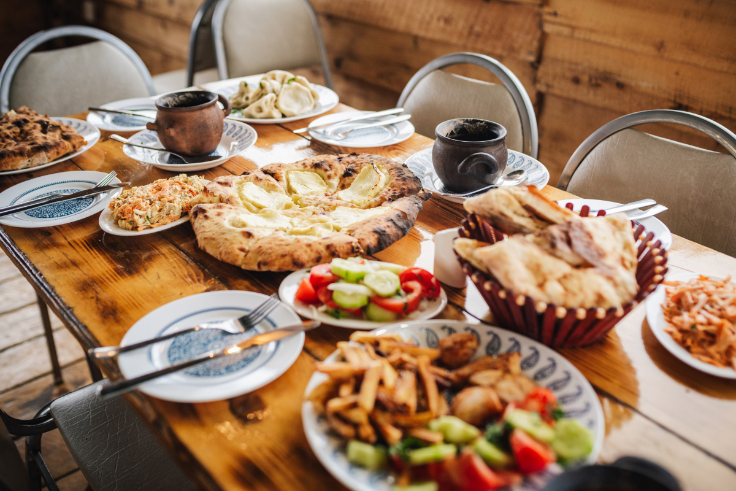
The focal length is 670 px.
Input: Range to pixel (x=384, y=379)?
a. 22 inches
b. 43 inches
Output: a.
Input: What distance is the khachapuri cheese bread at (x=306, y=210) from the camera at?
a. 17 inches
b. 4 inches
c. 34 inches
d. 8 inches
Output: c.
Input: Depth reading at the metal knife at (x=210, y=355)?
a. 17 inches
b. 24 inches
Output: b.
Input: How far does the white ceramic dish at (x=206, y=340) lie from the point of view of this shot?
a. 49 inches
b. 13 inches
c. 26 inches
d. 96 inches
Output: c.
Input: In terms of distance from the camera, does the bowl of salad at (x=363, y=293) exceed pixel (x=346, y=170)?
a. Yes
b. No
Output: b.
